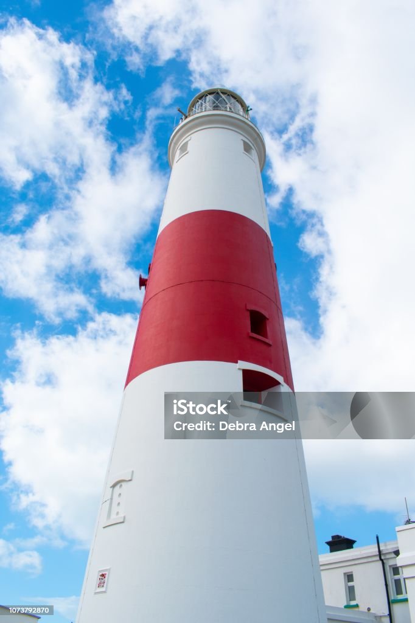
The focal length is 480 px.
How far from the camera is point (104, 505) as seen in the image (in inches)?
324

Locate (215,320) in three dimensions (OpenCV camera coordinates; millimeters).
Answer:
(148, 172, 9266)

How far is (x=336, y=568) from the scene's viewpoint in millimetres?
16656

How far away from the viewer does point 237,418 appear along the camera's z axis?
8141mm

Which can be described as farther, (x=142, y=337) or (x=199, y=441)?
(x=142, y=337)

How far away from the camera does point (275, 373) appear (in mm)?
9430

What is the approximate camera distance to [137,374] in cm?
962

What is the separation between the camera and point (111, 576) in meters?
7.13

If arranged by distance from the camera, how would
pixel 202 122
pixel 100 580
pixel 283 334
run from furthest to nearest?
pixel 202 122
pixel 283 334
pixel 100 580

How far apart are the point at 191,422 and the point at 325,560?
1226 cm

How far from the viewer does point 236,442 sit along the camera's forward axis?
7.84 m

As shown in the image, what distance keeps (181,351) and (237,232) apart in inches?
142

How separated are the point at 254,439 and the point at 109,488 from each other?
2.68 m

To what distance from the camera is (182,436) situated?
25.9 ft

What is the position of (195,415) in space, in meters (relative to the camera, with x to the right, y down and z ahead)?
(-0.20, 1.76, 8.00)

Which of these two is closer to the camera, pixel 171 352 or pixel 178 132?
pixel 171 352

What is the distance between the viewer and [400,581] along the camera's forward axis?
14.9 metres

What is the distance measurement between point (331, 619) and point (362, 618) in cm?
247

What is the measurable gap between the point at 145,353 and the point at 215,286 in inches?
78.6

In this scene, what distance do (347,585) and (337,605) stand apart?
2.32ft

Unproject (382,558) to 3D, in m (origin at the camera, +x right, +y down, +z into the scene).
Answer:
(5.61, 7.94, 15.24)

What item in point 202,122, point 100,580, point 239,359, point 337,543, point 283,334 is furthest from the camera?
point 337,543

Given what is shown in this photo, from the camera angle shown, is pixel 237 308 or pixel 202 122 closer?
pixel 237 308
